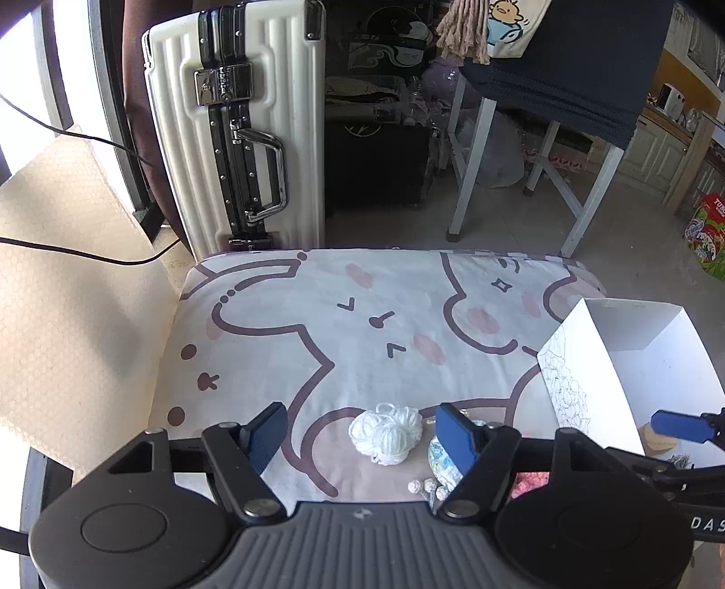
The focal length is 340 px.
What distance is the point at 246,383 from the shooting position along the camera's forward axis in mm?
332

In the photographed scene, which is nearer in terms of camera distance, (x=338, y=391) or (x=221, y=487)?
(x=221, y=487)

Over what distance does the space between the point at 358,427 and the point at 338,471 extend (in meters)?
0.047

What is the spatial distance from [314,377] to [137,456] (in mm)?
275

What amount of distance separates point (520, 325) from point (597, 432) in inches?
7.21

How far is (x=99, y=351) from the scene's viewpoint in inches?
12.20

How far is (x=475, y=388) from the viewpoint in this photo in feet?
1.161

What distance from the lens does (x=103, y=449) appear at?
0.851ft

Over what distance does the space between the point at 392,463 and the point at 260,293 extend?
0.832 ft

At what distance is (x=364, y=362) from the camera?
0.364 m

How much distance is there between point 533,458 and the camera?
0.264 ft

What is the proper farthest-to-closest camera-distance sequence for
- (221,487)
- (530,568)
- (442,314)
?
(442,314), (221,487), (530,568)

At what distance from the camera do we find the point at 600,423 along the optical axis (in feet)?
0.883

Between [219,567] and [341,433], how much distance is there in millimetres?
278

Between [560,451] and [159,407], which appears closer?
[560,451]

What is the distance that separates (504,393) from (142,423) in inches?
15.63

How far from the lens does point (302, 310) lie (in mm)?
397

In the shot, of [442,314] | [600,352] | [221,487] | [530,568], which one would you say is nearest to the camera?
[530,568]

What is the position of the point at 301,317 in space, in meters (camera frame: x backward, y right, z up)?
(-0.391, -0.073, 0.007)

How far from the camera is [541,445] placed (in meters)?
0.083

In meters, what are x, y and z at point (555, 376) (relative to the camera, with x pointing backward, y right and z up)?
(-0.343, 0.222, -0.062)

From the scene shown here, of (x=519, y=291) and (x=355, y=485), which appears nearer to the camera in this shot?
(x=355, y=485)

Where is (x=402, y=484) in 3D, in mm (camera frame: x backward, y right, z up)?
(-284, 36, -148)
